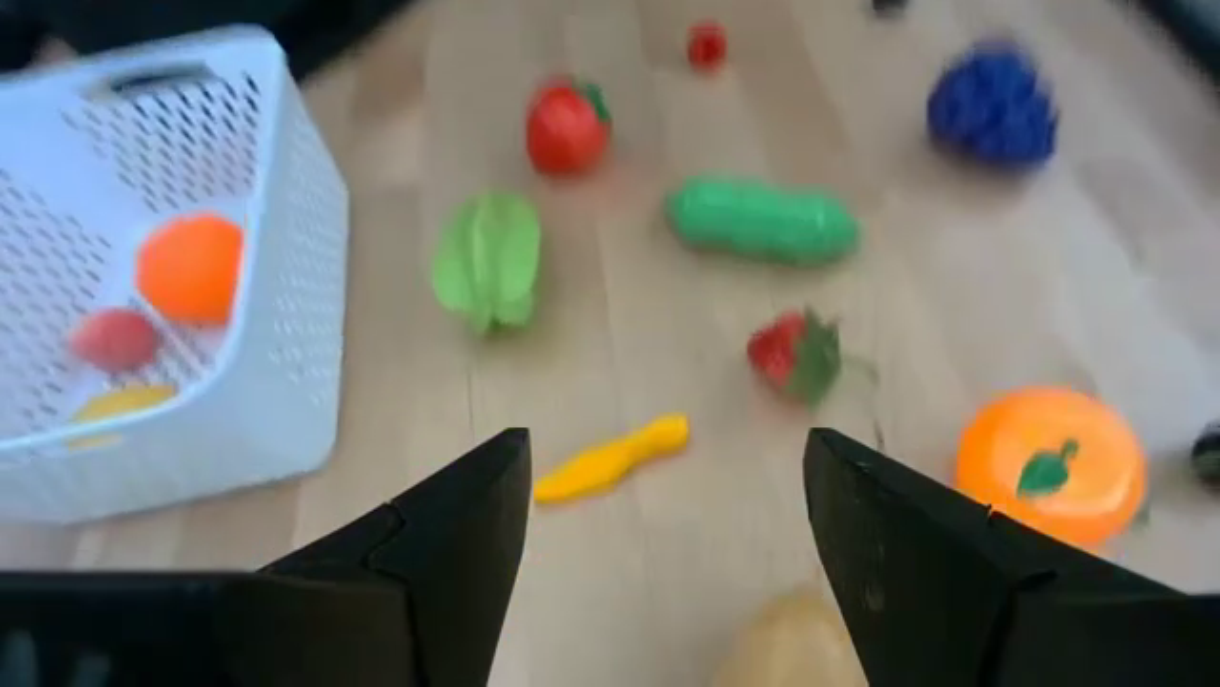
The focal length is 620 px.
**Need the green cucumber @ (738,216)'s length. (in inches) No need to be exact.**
about 3 in

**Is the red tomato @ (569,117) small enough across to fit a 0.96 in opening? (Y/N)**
N

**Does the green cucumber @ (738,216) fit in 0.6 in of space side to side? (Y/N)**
N

